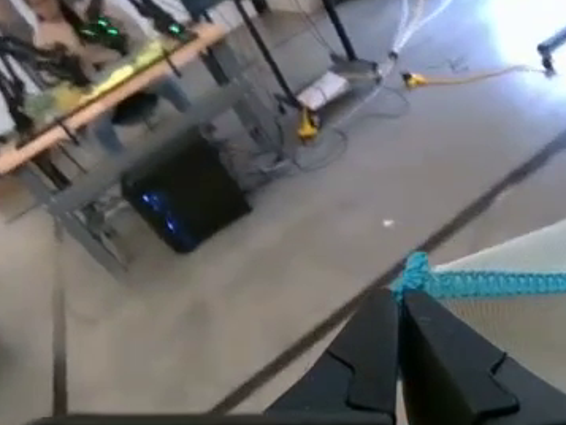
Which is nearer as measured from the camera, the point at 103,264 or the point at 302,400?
the point at 302,400

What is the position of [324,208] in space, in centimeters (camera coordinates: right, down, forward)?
(20.4, -1.7, 246.2)

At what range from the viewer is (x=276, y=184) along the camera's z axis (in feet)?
9.40

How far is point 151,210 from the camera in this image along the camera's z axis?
8.503 ft

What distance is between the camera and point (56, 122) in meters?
2.54

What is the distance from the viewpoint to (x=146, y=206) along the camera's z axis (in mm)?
2577

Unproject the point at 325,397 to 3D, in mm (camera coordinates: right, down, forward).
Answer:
(5, 22, 61)

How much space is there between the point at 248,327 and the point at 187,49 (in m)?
1.36

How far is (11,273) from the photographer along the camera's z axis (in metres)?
3.64

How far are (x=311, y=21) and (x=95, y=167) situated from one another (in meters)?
2.71

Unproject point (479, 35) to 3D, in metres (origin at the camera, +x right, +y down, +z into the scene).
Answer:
(1.235, -1.113, 3.108)

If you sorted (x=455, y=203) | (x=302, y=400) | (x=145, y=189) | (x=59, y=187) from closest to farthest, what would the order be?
(x=302, y=400), (x=455, y=203), (x=145, y=189), (x=59, y=187)

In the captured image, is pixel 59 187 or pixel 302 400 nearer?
pixel 302 400

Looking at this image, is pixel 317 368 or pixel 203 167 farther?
pixel 203 167

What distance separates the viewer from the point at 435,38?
11.100 feet

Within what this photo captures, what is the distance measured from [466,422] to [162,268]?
277.9 centimetres

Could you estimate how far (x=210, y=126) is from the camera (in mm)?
3070

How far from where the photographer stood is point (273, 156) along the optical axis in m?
3.05

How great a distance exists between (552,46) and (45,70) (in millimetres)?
2728

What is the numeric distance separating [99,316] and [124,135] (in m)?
1.35

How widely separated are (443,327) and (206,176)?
2.59m

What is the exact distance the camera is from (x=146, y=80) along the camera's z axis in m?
2.56

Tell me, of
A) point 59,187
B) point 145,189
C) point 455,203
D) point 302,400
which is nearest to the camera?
point 302,400
